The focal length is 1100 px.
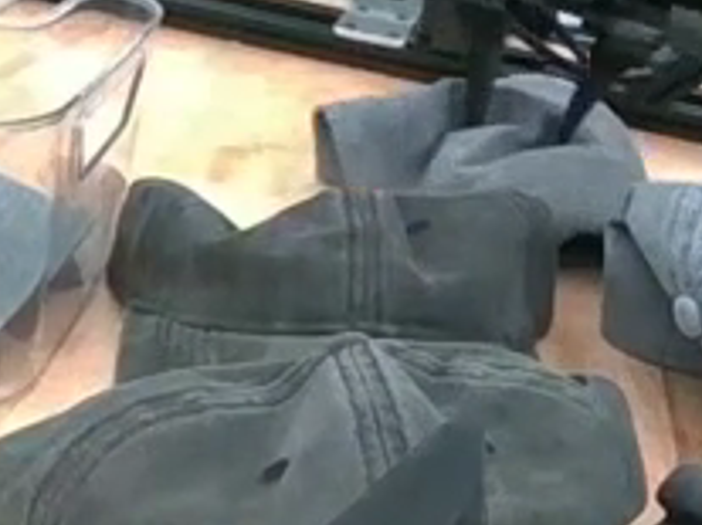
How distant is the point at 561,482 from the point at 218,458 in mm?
86

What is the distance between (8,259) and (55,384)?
58 millimetres

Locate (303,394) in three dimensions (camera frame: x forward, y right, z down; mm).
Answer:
(266, -10, 32)

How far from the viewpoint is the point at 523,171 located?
496 millimetres

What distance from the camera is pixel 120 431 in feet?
0.870

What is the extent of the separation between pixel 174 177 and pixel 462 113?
0.500 ft

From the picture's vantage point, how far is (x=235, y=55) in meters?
0.758

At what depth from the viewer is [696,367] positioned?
44.0cm

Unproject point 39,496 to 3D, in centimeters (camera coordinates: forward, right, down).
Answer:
(26.6, -7.1, 5.4)

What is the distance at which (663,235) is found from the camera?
0.424 metres

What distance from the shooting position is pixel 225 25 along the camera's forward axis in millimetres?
778

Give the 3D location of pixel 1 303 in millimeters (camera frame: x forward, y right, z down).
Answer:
(369, -110, 13)

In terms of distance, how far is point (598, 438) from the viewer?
0.286 m

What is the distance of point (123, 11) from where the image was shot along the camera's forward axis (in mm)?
777

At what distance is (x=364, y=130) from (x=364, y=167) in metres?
0.020

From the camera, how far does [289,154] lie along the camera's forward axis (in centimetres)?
62.4
